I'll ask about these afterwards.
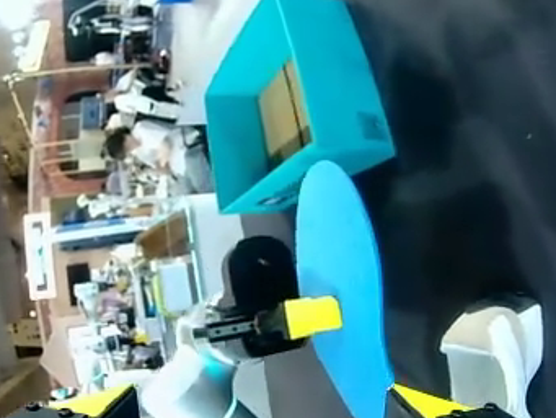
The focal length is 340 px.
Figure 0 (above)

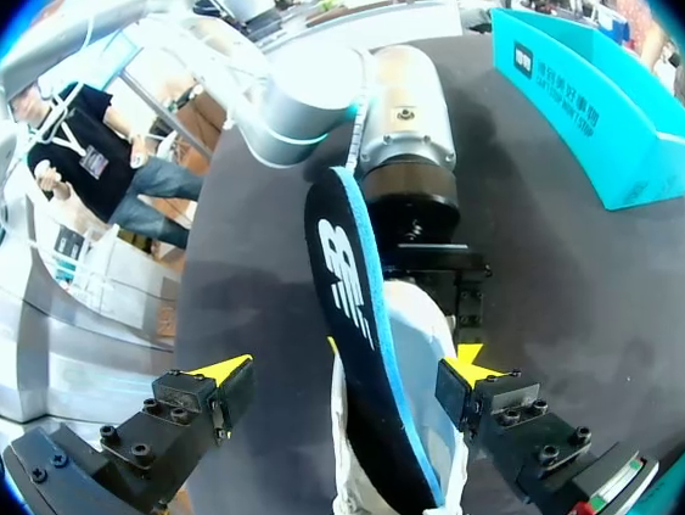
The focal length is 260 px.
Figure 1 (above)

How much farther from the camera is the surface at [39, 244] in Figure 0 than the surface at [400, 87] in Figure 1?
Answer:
5.06m.
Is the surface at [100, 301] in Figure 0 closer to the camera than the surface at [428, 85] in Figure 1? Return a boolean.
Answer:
False
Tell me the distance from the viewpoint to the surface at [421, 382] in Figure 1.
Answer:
0.13m.
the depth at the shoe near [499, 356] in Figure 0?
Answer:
0.24m.
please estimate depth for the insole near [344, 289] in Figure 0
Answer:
0.21m.
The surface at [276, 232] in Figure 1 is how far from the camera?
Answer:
0.34m.
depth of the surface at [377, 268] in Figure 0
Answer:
0.19m.
